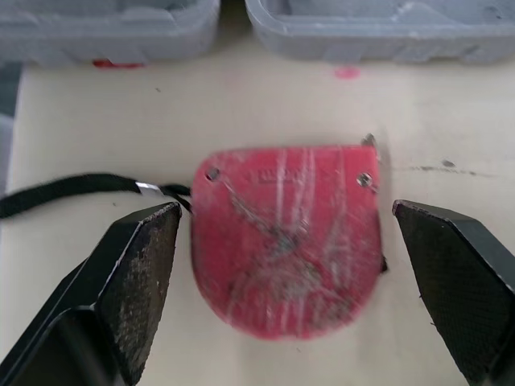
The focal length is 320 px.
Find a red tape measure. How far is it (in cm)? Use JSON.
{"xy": [290, 248], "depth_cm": 8.9}
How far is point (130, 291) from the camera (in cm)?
6.6
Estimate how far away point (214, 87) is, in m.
0.11
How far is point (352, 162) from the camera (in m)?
0.10
